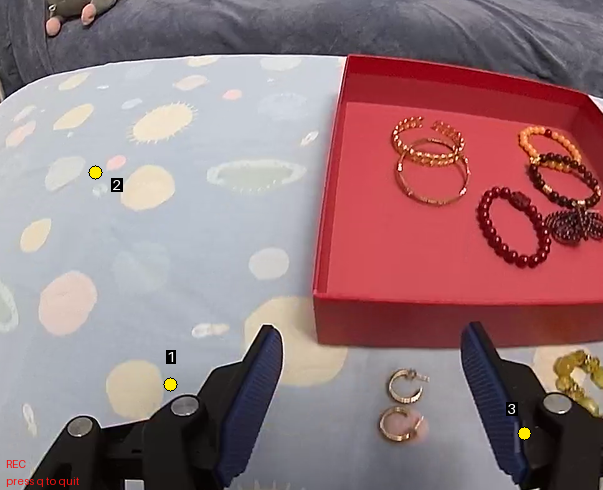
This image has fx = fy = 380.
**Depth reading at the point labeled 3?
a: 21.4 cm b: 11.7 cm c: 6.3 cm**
c: 6.3 cm

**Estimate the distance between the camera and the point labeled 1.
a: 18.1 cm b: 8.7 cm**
a: 18.1 cm

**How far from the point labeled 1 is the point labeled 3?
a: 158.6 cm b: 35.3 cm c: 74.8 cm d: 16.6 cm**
d: 16.6 cm

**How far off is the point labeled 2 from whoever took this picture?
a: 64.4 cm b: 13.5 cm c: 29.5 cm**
c: 29.5 cm

